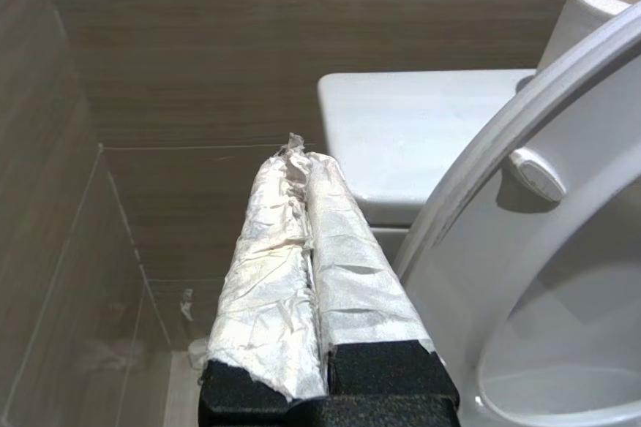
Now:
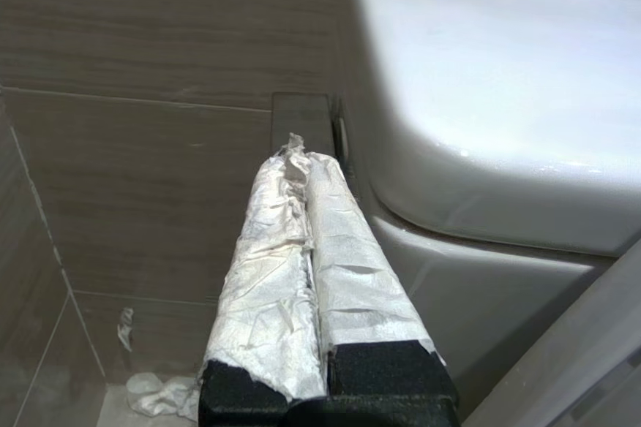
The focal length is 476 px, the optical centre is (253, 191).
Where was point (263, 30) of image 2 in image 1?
[272, 101]
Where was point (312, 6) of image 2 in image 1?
[301, 86]
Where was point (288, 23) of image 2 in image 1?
[288, 96]
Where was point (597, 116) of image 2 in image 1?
[402, 184]
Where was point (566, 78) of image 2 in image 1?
[396, 166]
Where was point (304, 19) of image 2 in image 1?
[298, 93]
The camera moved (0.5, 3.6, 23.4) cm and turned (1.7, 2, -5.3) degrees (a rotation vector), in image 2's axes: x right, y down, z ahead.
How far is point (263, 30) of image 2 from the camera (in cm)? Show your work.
In image 1: (272, 101)
Lens distortion: small
With the camera's turn undone = (272, 101) rotated by (-1.7, -2, 5.3) degrees = (263, 117)
Parallax in y = 117 − 30 = 87 px
Pixels from centre = 117 − 191 = -74 px
Depth = (focal length × move down − pixels from centre × move ahead) / parallax = (476 × 3.6 − (-74) × 23.4) / 87 = (1713.6 − (-1731.6)) / 87 = 3445.2 / 87 = 39.6 cm
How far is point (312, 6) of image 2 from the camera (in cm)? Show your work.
In image 1: (301, 86)
Lens distortion: small
With the camera's turn undone = (301, 86) rotated by (-1.7, -2, 5.3) degrees = (293, 105)
Parallax in y = 105 − 6 = 99 px
Pixels from centre = 105 − 191 = -86 px
Depth = (focal length × move down − pixels from centre × move ahead) / parallax = (476 × 3.6 − (-86) × 23.4) / 99 = (1713.6 − (-2012.4)) / 99 = 3726 / 99 = 37.6 cm
